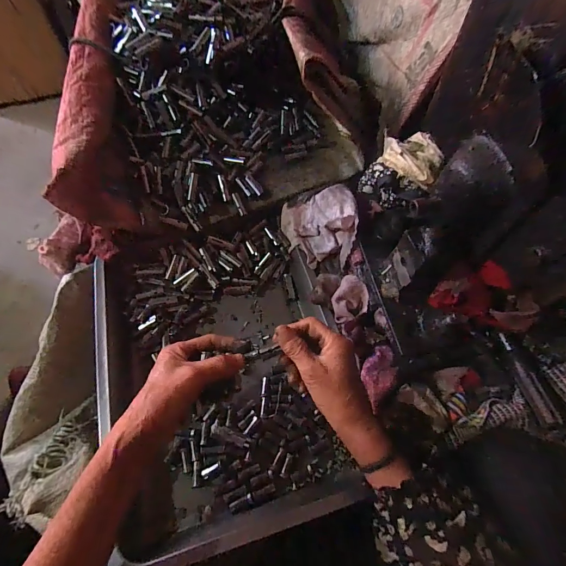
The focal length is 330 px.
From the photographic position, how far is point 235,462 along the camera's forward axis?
368 mm

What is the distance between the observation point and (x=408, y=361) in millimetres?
387

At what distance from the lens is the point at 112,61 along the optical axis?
46.4 centimetres

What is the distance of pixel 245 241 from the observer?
48.1 centimetres

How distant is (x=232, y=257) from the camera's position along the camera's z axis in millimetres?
472

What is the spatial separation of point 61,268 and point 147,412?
291mm

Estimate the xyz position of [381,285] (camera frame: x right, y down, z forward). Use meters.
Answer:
(0.120, 0.004, 0.405)

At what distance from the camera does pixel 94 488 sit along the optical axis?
9.93 inches

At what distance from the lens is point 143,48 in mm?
452

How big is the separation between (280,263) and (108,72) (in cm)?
35.3

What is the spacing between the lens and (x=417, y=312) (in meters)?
0.392

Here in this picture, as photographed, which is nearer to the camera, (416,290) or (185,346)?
(185,346)

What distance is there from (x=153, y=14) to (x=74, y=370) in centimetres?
49.1

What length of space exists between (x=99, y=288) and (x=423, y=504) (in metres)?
0.420

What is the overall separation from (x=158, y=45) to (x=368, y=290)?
1.432 ft

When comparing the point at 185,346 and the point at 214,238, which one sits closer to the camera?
the point at 185,346

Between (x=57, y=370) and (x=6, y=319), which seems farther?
(x=6, y=319)

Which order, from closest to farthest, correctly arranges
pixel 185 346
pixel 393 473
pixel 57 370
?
1. pixel 393 473
2. pixel 185 346
3. pixel 57 370

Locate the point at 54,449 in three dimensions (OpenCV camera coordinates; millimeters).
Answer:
(-270, 196, 391)

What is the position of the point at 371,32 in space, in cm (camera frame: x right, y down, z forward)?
(11.9, -33.5, 44.3)

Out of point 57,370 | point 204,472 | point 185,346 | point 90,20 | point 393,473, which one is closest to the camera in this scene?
point 393,473

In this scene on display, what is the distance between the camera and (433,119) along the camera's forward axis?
1.010 feet

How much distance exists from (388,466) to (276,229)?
326 mm
